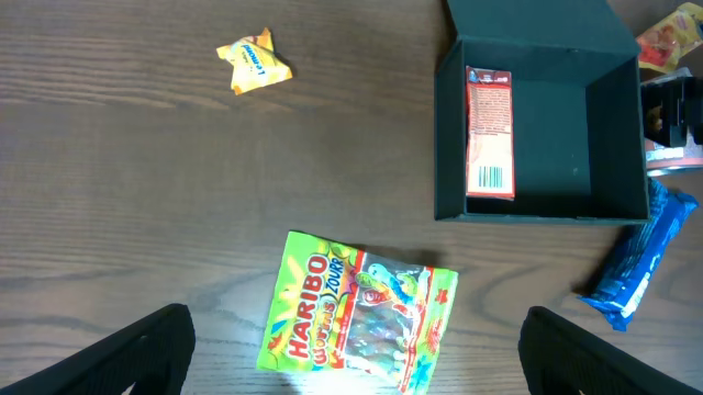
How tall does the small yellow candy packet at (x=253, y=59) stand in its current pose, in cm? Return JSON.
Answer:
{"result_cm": 3.8}
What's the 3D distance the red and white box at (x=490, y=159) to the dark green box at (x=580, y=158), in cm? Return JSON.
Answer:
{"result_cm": 14.8}
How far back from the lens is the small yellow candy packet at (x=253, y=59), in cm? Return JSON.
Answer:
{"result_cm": 38.1}
